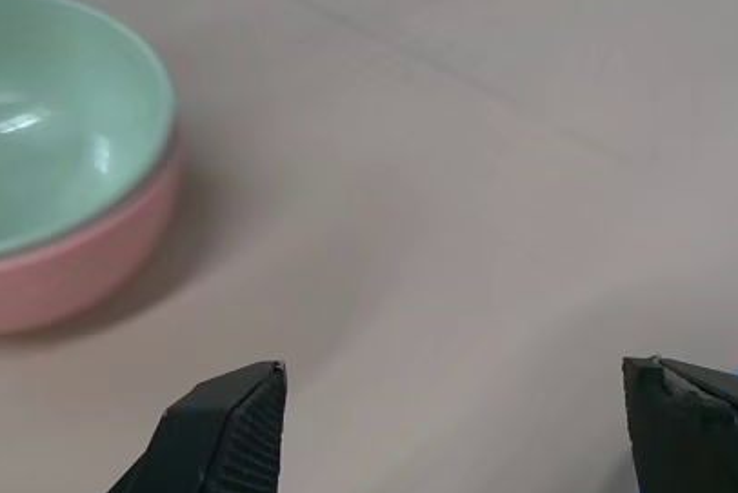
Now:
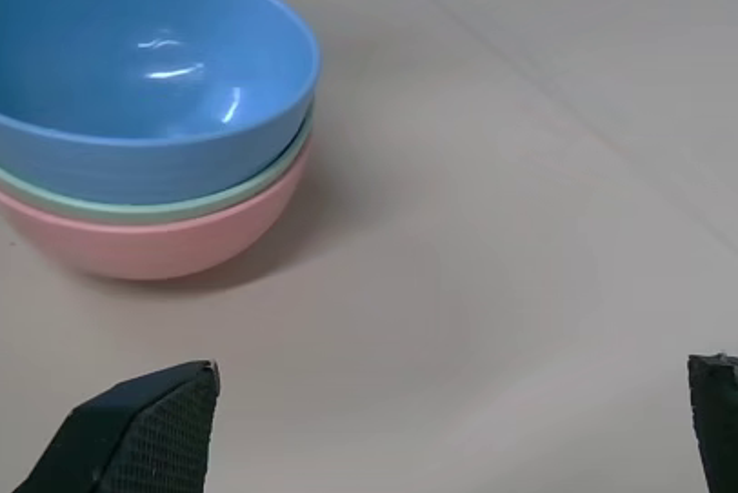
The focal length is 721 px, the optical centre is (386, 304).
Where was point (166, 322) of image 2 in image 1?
[55, 373]
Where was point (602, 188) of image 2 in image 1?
[489, 148]
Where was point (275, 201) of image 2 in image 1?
[142, 216]
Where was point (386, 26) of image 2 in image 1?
[241, 38]
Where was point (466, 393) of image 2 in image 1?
[391, 374]
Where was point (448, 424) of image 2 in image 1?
[378, 409]
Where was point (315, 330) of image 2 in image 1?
[219, 346]
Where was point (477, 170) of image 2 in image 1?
[359, 155]
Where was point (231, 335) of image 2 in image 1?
[130, 371]
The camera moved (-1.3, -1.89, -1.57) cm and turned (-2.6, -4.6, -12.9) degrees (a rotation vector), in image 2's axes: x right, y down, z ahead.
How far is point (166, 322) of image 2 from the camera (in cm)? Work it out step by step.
Same point in image 1: (55, 373)
Lens distortion: small
Without the rotation = (55, 373) rotated by (2.6, 4.6, 12.9) degrees = (119, 272)
Parallax in y = 272 − 322 = -50 px
Pixels from centre = 272 − 304 = -32 px
Depth = (focal length × move down − pixels from centre × move ahead) ÷ parallax = (721 × (-1.89) − (-32) × (-1.57)) ÷ (-50) = (-1362.69 − 50.24) ÷ (-50) = -1412.93 ÷ (-50) = 28.3 cm
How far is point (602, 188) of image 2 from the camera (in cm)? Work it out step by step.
Same point in image 1: (489, 148)
Lens distortion: small
Without the rotation = (489, 148) rotated by (2.6, 4.6, 12.9) degrees = (587, 145)
Parallax in y = 145 − 188 = -43 px
Pixels from centre = 145 − 304 = -159 px
Depth = (focal length × move down − pixels from centre × move ahead) ÷ parallax = (721 × (-1.89) − (-159) × (-1.57)) ÷ (-43) = (-1362.69 − 249.63) ÷ (-43) = -1612.32 ÷ (-43) = 37.5 cm
